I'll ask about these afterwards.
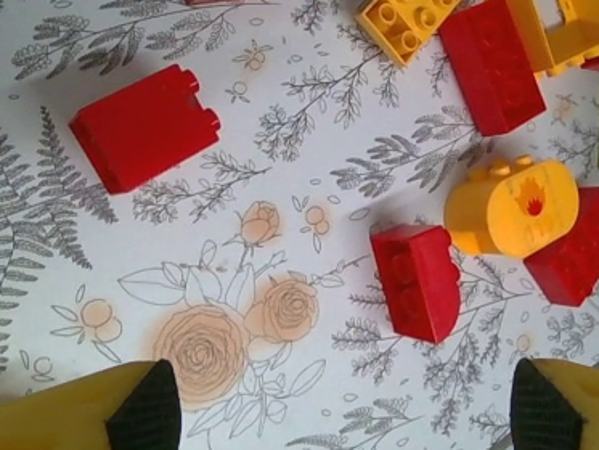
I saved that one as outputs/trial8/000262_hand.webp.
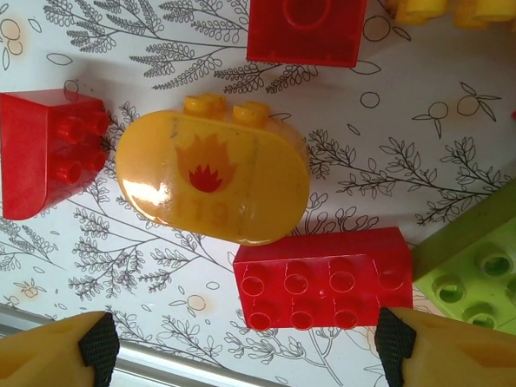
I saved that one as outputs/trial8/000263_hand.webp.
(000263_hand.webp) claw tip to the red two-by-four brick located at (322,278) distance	42 millimeters
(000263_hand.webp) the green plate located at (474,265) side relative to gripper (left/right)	right
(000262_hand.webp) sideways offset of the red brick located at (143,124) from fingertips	left 67 millimeters
